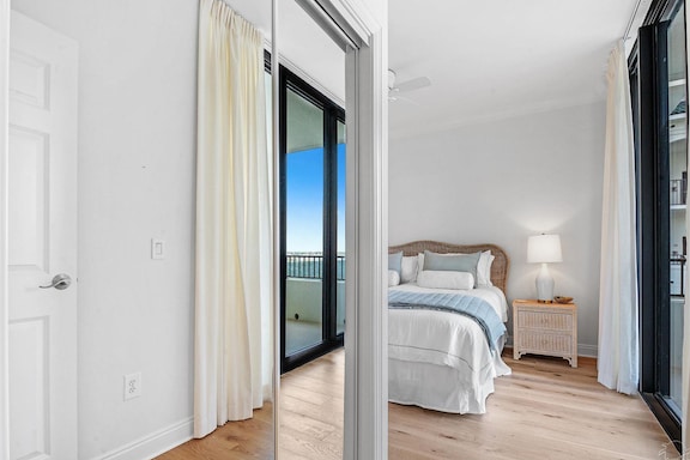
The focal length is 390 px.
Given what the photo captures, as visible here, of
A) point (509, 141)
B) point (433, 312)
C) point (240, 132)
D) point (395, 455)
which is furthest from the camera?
point (509, 141)

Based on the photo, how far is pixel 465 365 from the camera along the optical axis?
2568mm

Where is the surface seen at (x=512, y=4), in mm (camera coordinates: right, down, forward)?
(1100, -1487, 2555)

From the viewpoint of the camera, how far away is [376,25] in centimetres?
165

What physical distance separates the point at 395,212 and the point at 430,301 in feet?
7.40

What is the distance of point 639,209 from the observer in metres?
2.83

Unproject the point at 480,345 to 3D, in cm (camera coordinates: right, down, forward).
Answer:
(95, 80, 272)

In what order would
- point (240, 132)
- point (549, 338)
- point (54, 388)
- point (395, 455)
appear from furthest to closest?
point (549, 338) > point (395, 455) > point (240, 132) > point (54, 388)

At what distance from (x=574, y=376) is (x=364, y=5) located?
3346mm

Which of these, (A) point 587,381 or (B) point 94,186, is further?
(A) point 587,381

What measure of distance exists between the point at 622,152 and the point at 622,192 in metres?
0.30

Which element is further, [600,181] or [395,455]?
[600,181]

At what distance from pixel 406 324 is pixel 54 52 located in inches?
100

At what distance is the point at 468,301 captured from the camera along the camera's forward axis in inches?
128

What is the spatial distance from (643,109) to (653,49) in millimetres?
386

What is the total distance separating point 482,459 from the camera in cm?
200

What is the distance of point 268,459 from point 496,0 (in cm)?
283

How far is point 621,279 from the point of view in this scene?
113 inches

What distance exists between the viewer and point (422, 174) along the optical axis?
509cm

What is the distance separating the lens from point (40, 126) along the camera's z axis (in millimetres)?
556

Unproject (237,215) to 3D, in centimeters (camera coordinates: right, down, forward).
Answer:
(-28, -4, 101)

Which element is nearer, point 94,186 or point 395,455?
point 94,186

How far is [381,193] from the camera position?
166 centimetres
